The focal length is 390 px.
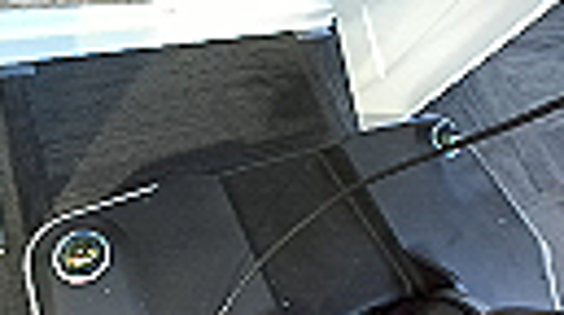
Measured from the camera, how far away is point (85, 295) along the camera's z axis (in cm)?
37.8

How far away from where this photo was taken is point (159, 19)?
833 millimetres

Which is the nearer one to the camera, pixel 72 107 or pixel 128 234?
pixel 128 234

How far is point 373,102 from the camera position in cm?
84.9

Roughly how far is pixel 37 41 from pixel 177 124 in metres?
0.298

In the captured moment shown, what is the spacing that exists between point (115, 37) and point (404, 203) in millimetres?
656

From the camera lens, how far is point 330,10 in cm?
103.4

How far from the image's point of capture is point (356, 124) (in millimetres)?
980

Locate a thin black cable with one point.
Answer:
(400, 172)

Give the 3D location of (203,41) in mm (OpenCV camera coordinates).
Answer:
(-184, -269, 929)

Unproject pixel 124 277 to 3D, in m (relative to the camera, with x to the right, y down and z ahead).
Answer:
(-0.166, 0.127, 0.398)

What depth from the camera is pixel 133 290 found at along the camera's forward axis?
0.394 m

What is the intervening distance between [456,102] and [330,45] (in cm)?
39.7

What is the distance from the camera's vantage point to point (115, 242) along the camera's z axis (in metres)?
0.415

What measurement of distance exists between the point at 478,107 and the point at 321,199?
0.801 m

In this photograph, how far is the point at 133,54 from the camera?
0.849 m

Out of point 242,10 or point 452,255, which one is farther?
point 242,10

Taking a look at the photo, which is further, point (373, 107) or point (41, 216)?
point (373, 107)
